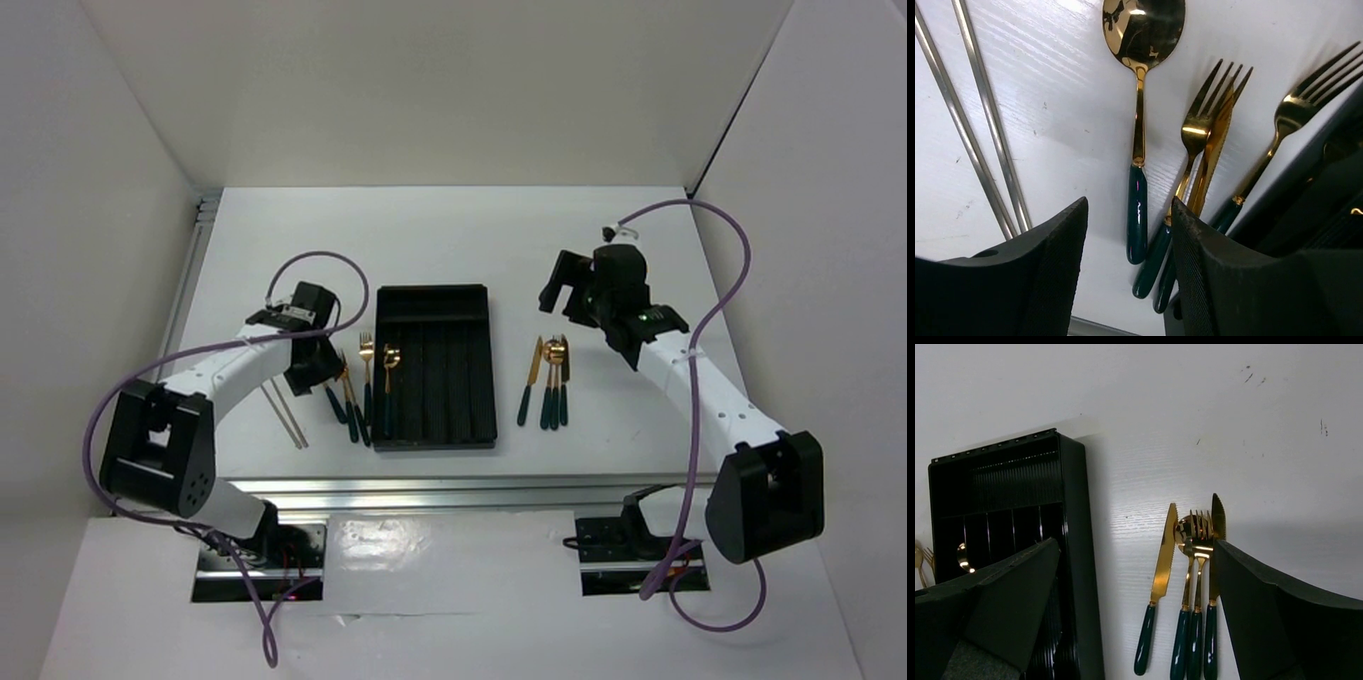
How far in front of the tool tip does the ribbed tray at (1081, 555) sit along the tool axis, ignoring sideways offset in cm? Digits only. 7.9
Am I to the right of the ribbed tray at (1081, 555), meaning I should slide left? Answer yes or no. Yes
